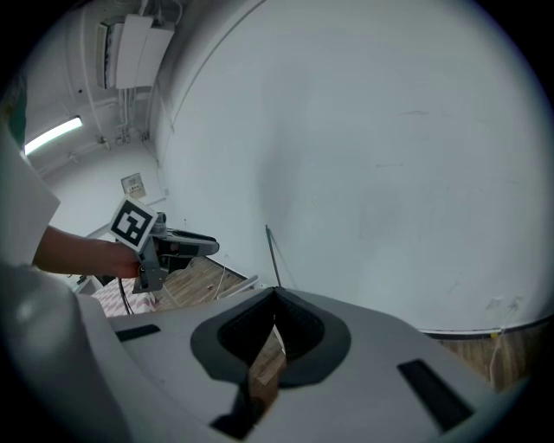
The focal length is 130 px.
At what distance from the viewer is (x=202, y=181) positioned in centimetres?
113.1

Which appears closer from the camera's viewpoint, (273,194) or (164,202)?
(273,194)

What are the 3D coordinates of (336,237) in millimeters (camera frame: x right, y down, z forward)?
(275, 63, 582)

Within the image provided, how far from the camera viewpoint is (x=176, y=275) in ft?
6.417

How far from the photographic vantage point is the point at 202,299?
1303 millimetres

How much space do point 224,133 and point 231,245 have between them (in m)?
0.994

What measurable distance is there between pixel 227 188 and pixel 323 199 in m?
0.714

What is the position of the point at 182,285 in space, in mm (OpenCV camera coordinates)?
(-1486, 949, 1655)

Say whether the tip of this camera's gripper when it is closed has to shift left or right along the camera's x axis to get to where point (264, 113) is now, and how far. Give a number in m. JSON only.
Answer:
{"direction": "left", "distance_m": 0.058}

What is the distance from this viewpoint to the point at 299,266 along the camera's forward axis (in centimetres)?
80.8

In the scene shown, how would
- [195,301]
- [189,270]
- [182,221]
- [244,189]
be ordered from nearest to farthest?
[244,189], [195,301], [189,270], [182,221]

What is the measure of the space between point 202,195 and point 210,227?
383mm

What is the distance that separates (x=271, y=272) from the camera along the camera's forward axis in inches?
41.47

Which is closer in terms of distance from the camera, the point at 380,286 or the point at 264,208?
the point at 380,286

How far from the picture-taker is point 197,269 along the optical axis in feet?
6.565

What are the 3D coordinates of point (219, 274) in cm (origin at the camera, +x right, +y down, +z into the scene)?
(-84.3, 73.1, 172.5)

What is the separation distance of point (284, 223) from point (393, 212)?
52.9 cm

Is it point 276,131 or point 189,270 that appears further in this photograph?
point 189,270

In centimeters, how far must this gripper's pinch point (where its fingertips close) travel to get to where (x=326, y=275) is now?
71.1

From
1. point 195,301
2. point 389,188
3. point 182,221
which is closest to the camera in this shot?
point 389,188

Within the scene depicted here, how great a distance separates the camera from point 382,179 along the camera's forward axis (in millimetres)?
375

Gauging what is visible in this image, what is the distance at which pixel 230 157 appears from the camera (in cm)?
77.7

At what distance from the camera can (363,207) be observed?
17.99 inches

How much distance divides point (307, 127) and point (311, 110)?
7.1 centimetres

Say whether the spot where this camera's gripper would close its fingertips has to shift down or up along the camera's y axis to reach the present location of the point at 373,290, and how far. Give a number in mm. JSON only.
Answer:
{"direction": "down", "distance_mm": 294}

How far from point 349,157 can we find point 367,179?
4.08 inches

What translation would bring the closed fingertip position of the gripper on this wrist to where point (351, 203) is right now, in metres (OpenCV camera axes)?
(0.301, -0.135, 0.375)
